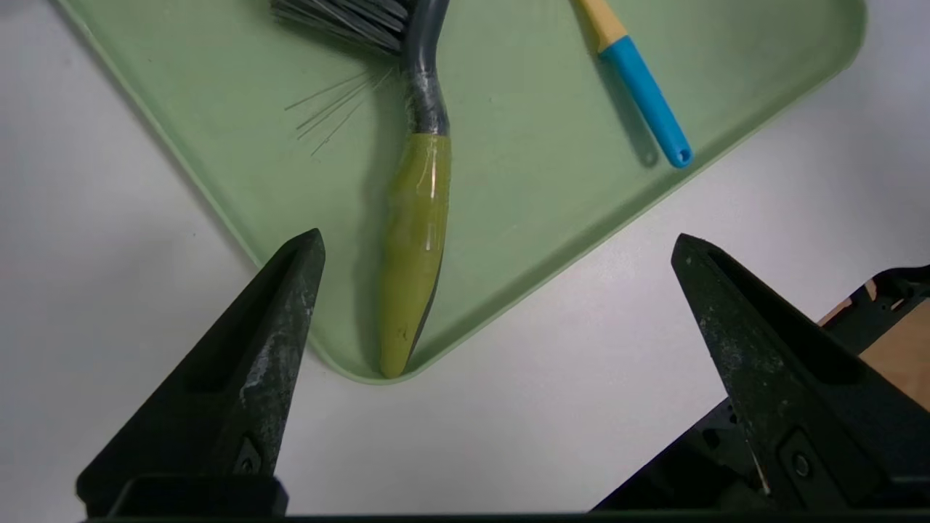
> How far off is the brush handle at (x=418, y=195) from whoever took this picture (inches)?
Depth: 8.3 inches.
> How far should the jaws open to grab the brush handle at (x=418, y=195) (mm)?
26 millimetres
